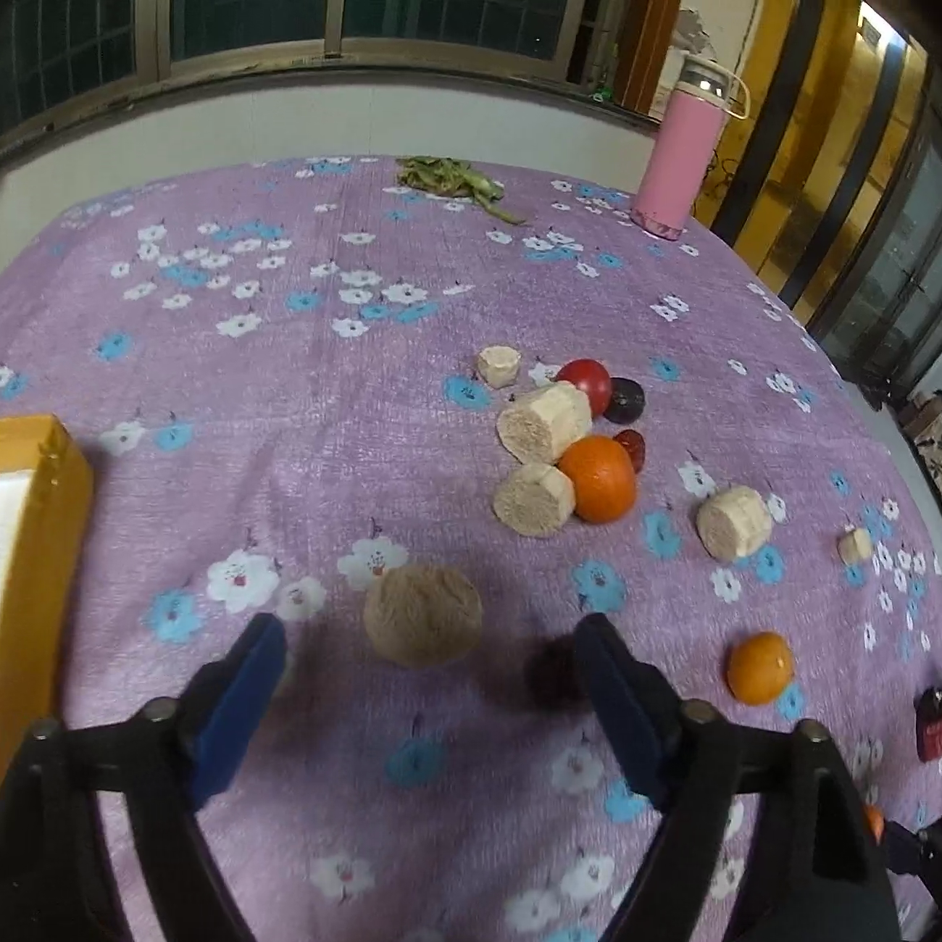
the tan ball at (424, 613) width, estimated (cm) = 3.4
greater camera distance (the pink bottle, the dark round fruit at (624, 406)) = pink bottle
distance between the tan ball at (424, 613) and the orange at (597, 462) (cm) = 8.7
